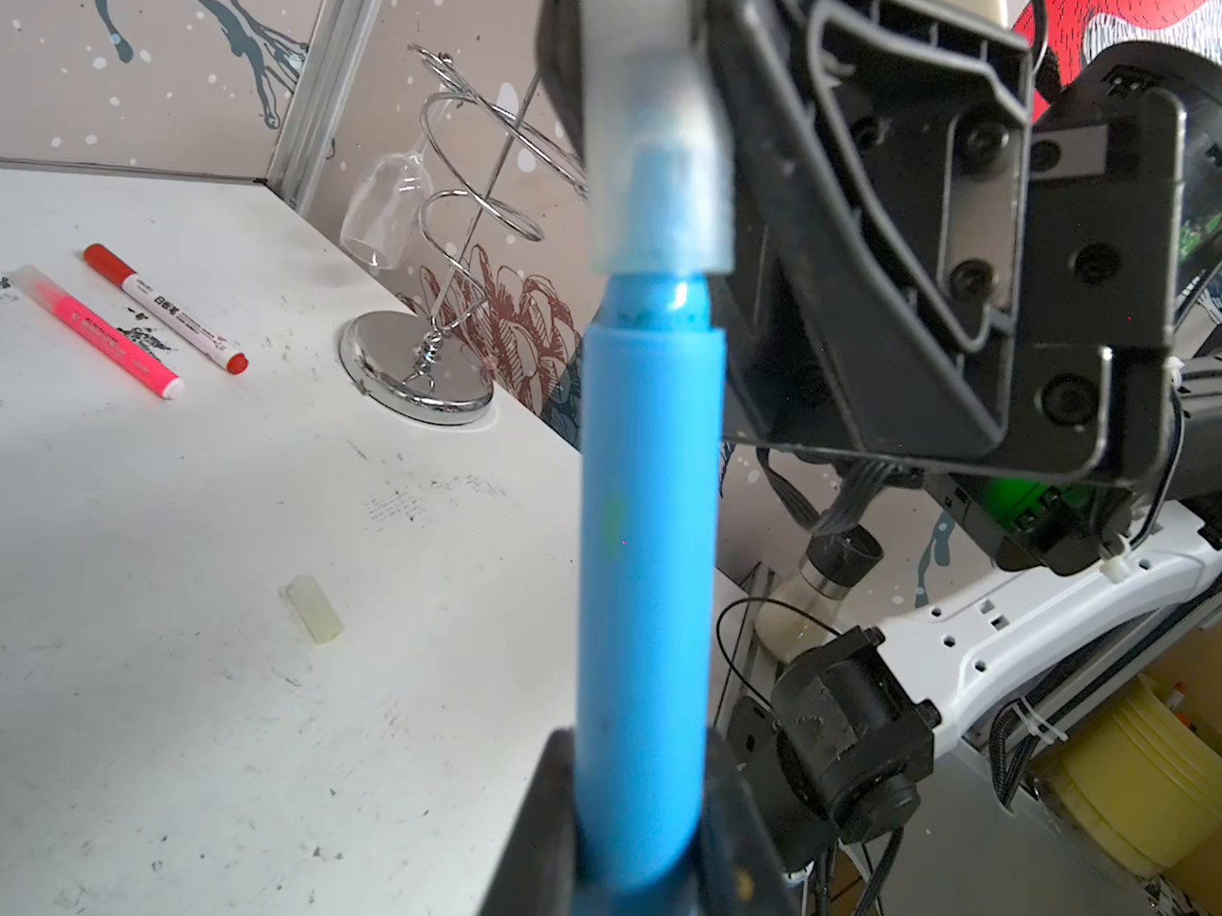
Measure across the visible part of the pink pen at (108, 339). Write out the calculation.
Physical size ≈ 13.8 cm
Opposite edges: (16, 271), (180, 393)
Size in pixels = √((180 - 16)² + (393 - 271)²) = 204 px
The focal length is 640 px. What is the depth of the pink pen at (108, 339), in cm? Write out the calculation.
Depth = focal length · physical size / size in pixels = 640 · 13.8 / 204 = 43.3 cm
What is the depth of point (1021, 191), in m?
0.10
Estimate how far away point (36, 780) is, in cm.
25.3
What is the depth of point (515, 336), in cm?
75.9
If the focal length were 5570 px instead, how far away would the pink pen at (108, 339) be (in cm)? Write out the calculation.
Depth = focal length · physical size / size in pixels = 5570 · 13.8 / 204 = 376.8 cm
